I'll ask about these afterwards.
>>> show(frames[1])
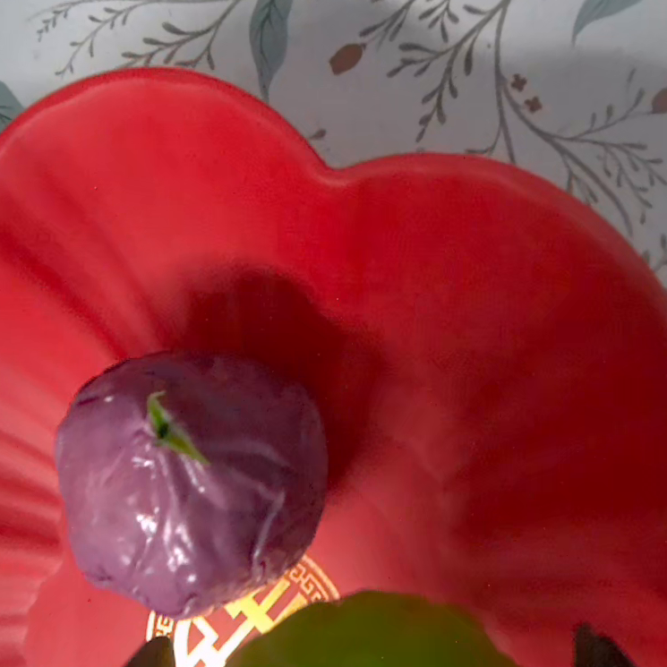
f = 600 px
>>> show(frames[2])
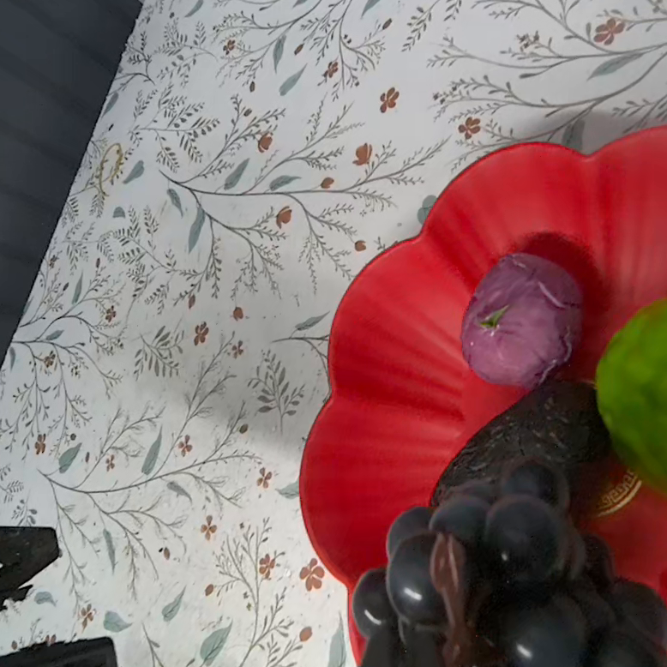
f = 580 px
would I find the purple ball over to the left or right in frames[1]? left
